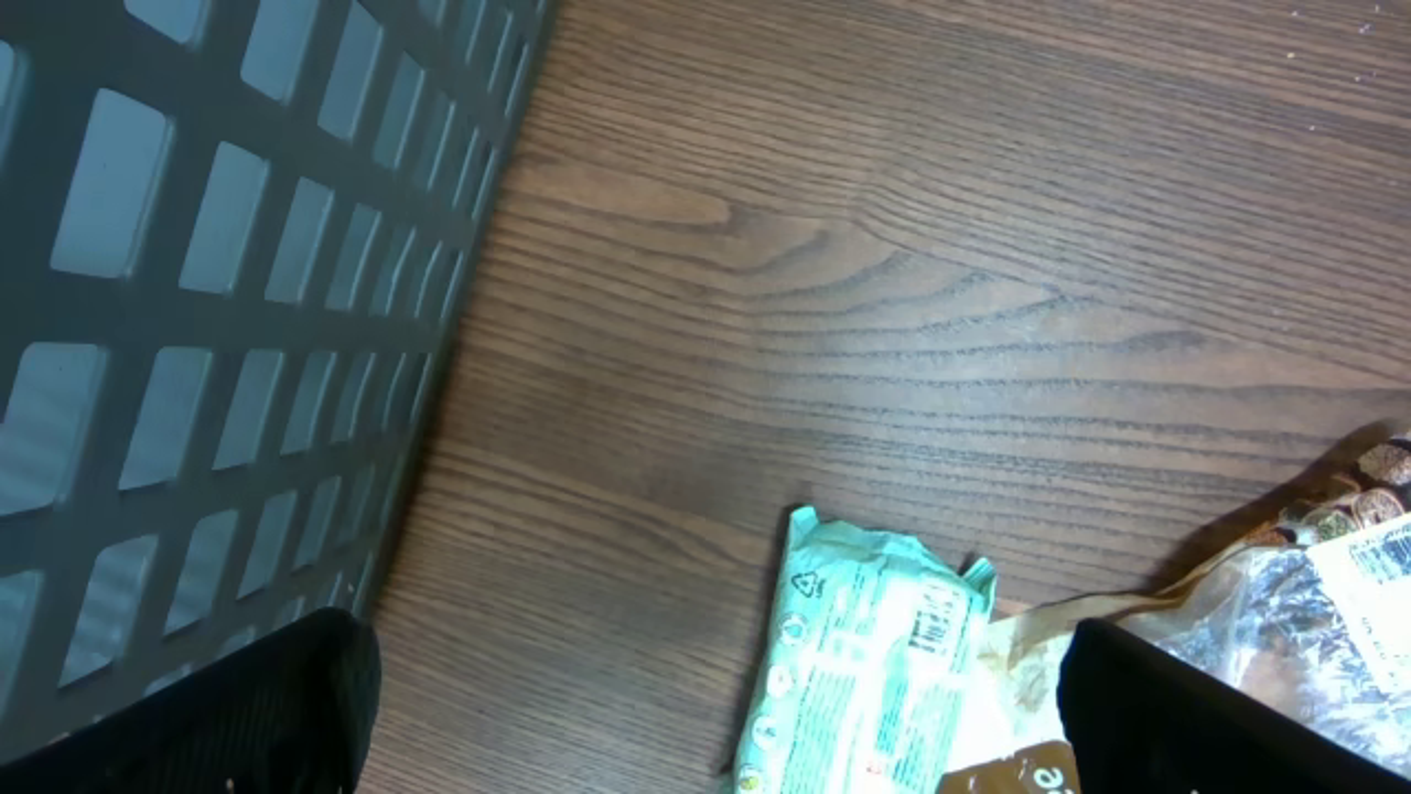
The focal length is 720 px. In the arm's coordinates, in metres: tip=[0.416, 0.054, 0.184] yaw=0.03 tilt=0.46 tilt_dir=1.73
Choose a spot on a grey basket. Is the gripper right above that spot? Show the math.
Grey basket: pixel (256, 144)
Where the gripper would land: (735, 485)
Error right in the picture ≈ -0.085 m
Error up in the picture ≈ 0.079 m
Picture right, in the arm's axes = (cos(yaw), sin(yaw)) = (cos(0.03), sin(0.03)) = (1.000, 0.030)
Picture up, in the arm's axes = (-sin(yaw), cos(yaw)) = (-0.030, 1.000)
Move = error right × picture right + error up × picture up = -0.085 × (1.000, 0.030) + 0.079 × (-0.030, 1.000) = (-0.087, 0.076) m
Target = tip + move = (0.416, 0.054) + (-0.087, 0.076) = (0.329, 0.130) m
Length of the move = √((-0.087)² + 0.076²) = 0.116 m
Lined up (within 0.02 m)? 0.116 ≥ 0.02, so no
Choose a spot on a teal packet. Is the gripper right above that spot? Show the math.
Teal packet: pixel (878, 618)
Where the gripper would land: (735, 485)
Error right in the picture ≈ 0.052 m
Error up in the picture ≈ -0.045 m
Picture right, in the arm's axes = (cos(yaw), sin(yaw)) = (cos(0.03), sin(0.03)) = (1.000, 0.030)
Picture up, in the arm's axes = (-sin(yaw), cos(yaw)) = (-0.030, 1.000)
Move = error right × picture right + error up × picture up = 0.052 × (1.000, 0.030) + (-0.045) × (-0.030, 1.000) = (0.053, -0.043) m
Target = tip + move = (0.416, 0.054) + (0.053, -0.043) = (0.469, 0.011) m
Length of the move = √(0.053² + (-0.043)²) = 0.068 m
Lined up (within 0.02 m)? 0.068 ≥ 0.02, so no
